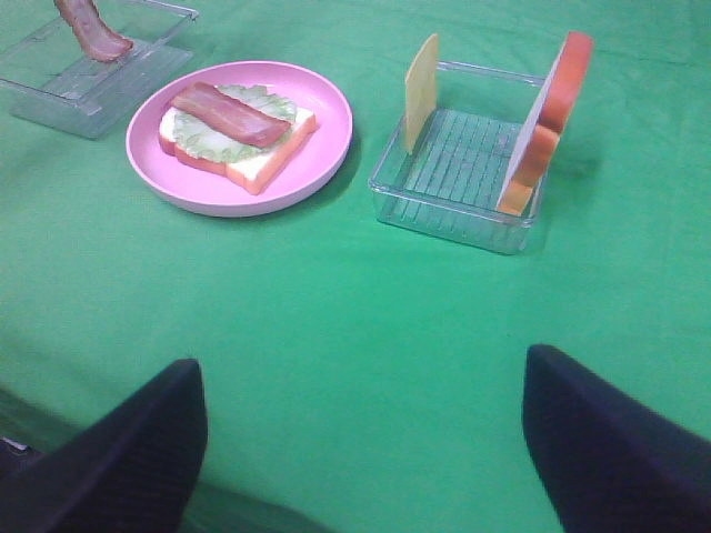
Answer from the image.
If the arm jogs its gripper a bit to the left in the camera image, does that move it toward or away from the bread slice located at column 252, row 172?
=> toward
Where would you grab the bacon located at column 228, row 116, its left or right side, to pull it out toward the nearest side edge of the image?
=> left
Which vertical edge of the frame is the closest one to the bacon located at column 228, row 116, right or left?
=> left
